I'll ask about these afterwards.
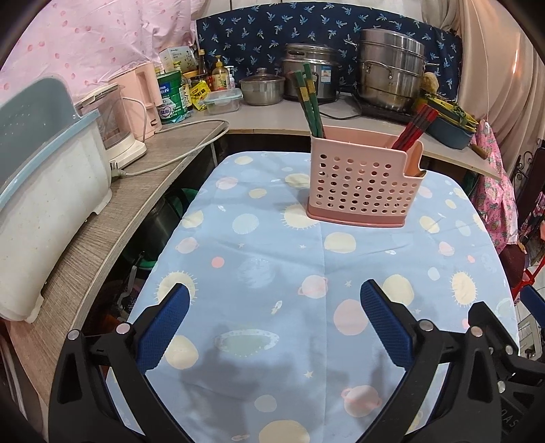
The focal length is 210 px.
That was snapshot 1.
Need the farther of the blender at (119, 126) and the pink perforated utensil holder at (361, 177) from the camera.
the blender
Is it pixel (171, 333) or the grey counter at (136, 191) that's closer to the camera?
pixel (171, 333)
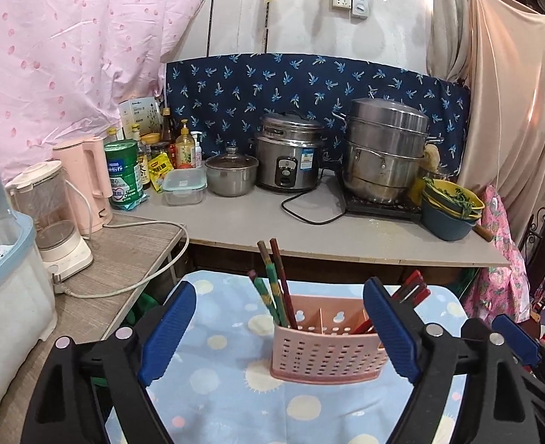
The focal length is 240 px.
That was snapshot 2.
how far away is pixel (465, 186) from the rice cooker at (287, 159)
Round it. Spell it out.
eighty-six centimetres
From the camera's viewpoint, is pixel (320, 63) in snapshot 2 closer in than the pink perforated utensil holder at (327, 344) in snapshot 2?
no
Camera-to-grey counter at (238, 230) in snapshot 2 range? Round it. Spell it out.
sixty-five centimetres
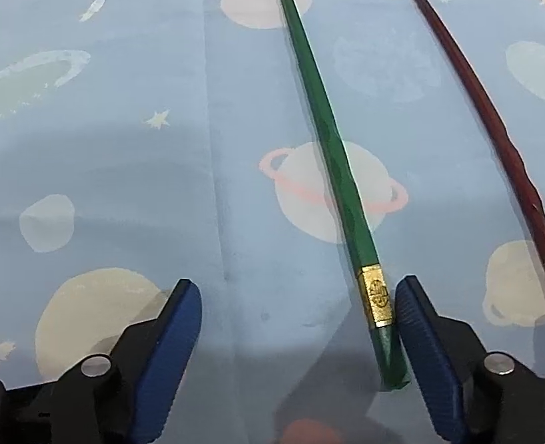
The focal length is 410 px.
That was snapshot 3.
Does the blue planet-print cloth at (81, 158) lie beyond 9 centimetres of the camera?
yes
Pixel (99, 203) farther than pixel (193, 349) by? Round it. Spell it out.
two centimetres
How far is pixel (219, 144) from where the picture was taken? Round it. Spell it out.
fifteen centimetres
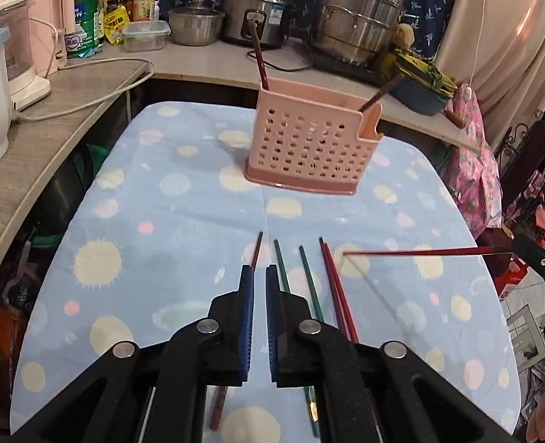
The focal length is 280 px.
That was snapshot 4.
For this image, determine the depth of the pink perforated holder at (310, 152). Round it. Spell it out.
thirty-seven centimetres
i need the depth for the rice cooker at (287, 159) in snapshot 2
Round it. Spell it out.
seventy-nine centimetres
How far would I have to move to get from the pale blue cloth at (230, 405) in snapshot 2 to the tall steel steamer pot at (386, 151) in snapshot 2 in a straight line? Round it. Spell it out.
seventy-two centimetres
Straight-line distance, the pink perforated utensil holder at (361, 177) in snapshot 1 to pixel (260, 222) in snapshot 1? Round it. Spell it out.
eighteen centimetres
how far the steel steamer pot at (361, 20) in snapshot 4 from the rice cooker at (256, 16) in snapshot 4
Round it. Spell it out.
thirty-three centimetres
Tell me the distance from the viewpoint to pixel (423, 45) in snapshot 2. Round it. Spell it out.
eighty centimetres
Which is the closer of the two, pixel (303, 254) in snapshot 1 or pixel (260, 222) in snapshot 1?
pixel (303, 254) in snapshot 1
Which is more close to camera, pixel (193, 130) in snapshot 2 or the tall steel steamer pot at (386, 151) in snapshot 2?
the tall steel steamer pot at (386, 151) in snapshot 2
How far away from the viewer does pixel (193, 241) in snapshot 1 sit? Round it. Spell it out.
thirty-three centimetres
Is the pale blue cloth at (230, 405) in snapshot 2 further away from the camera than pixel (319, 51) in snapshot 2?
no
